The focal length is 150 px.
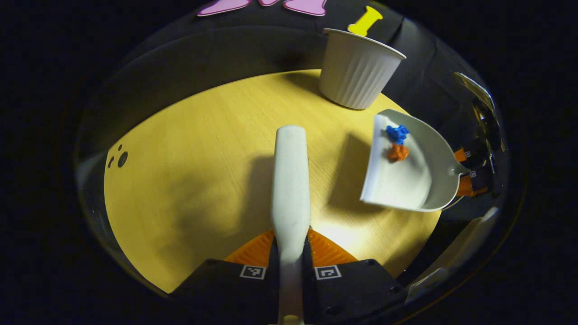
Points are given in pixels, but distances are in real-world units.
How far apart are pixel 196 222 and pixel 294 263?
151mm

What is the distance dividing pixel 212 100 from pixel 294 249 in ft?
1.251

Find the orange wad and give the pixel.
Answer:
[398, 152]

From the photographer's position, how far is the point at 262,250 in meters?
0.096

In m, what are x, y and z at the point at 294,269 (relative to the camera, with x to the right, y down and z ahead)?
(0.004, 0.094, 0.085)

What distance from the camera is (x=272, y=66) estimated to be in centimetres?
36.1

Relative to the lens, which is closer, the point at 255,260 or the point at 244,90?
the point at 255,260

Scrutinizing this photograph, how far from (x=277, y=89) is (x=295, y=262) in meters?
0.401

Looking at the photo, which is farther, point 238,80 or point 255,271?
point 238,80

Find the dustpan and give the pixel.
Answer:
(406, 171)

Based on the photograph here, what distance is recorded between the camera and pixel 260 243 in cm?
10.6

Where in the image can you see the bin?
(356, 67)

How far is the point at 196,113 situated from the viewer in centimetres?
26.5

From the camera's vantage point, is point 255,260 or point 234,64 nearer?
point 255,260

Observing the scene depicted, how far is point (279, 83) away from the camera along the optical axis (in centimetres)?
35.4

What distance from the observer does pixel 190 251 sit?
13.3 centimetres

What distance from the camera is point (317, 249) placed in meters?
0.095

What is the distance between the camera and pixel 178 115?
25.7cm

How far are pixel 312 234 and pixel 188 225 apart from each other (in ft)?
0.565

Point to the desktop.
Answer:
[189,171]

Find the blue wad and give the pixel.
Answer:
(397, 133)

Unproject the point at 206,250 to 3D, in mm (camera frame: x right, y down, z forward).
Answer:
(-112, 133, 139)
